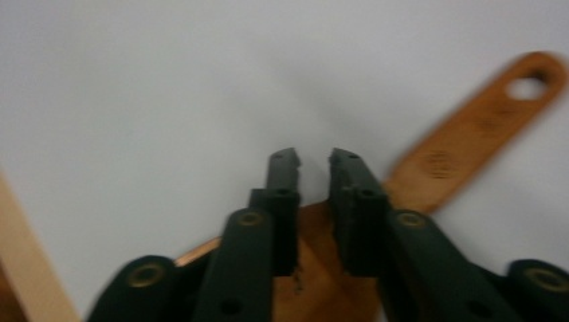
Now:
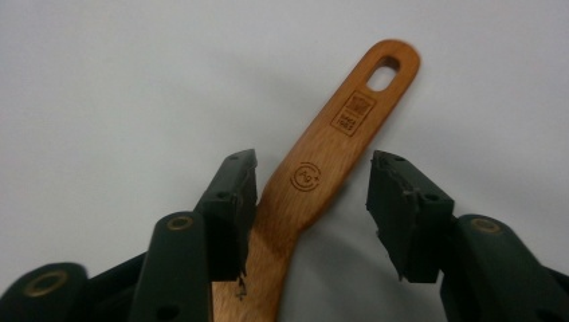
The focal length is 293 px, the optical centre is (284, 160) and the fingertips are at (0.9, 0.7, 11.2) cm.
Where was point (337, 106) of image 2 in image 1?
[478, 107]
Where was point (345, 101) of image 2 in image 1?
[487, 104]
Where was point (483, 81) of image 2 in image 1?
out of view
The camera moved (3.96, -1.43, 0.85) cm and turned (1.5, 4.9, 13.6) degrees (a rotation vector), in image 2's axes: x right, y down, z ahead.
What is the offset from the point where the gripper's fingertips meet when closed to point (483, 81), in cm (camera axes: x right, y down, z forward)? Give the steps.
Match in image 1: out of view, so can't triangulate
Estimated depth ~ 12.9 cm
Right of the camera = (x - centre x) * depth / focal length = (483 - 284) * 12.9 / 293 = 8.8 cm
Down from the camera = (y - centre y) * depth / focal length = (81 - 160) * 12.9 / 293 = -3.5 cm
Offset = (right, down, depth) - fingertips = (8.8, -3.5, 12.9) - (0.9, 0.7, 11.2) = (7.9, -4.2, 1.7) cm
Is that point where the fingertips would close? no
